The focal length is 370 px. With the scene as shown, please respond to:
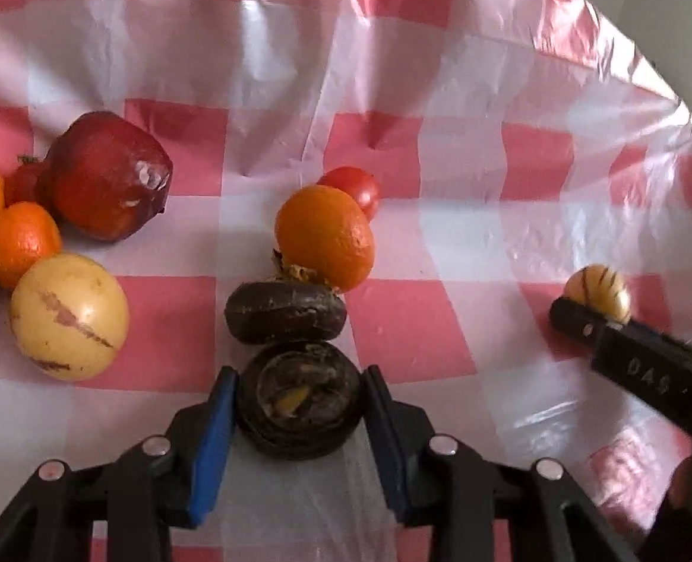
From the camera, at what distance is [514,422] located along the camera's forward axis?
0.142m

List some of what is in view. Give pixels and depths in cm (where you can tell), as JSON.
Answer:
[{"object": "big orange", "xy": [325, 238], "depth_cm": 13.6}, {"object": "dark red pomegranate", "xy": [111, 175], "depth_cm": 12.4}, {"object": "pale yellow pepino melon", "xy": [69, 317], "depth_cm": 8.4}, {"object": "red tomato", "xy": [354, 190]}]

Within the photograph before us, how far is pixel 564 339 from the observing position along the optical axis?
0.185 m

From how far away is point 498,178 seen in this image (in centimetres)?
21.0

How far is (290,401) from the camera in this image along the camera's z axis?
0.102 metres

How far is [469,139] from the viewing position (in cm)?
19.6

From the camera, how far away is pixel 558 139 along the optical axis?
0.652 feet

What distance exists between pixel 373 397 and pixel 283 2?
0.508 ft

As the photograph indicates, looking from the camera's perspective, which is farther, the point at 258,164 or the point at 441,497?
the point at 258,164

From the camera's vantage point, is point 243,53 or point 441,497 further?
point 243,53

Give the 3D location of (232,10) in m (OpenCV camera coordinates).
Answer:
(-0.043, -0.114, 0.117)

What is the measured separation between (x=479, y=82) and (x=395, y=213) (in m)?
0.091

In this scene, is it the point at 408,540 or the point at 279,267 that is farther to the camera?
the point at 279,267

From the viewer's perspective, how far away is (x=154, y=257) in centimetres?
15.0

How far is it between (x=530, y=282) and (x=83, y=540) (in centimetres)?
24.2

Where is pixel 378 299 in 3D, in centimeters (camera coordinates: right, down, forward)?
(1.5, 0.9, 16.8)

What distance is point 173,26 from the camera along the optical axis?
117mm

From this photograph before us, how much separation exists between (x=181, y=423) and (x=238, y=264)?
0.090 m
